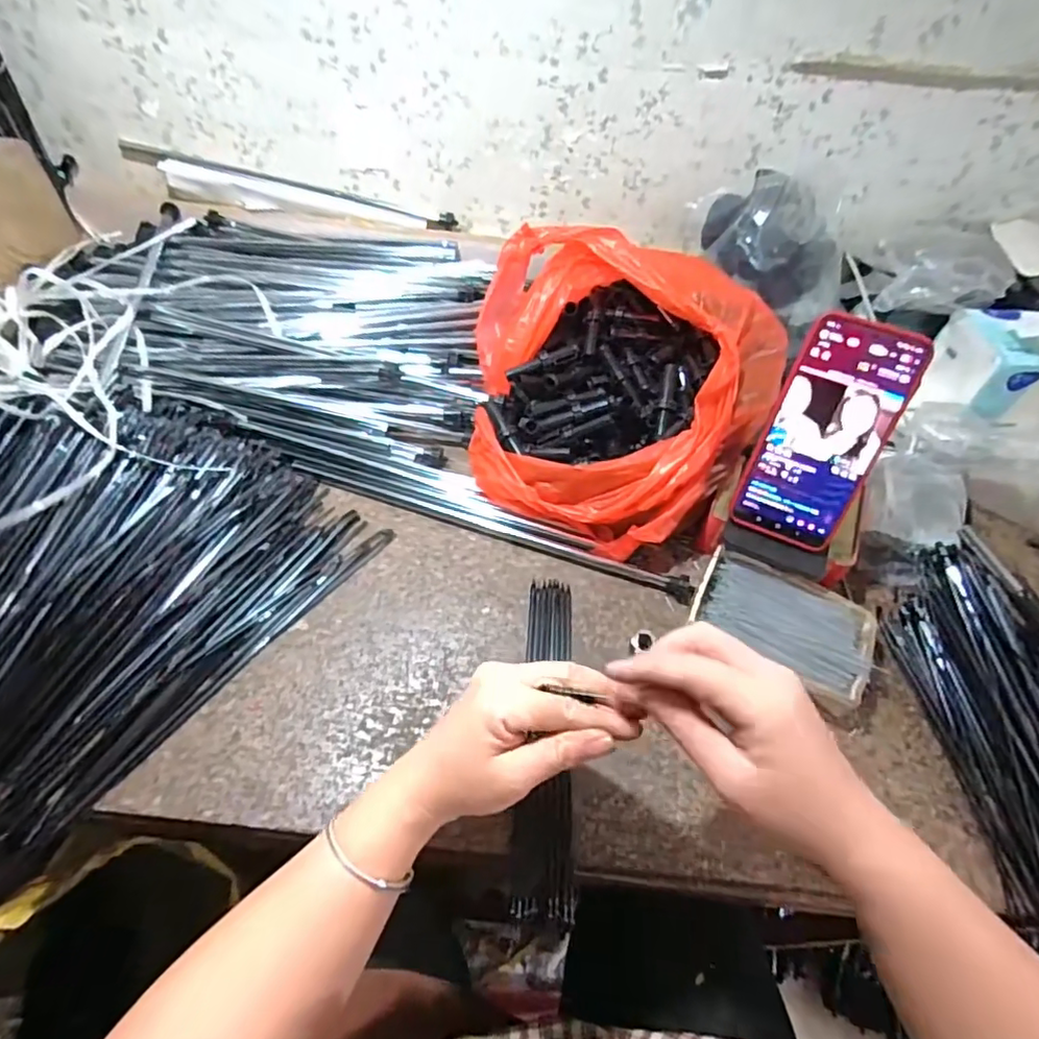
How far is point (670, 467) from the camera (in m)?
0.460
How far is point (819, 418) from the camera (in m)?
0.429
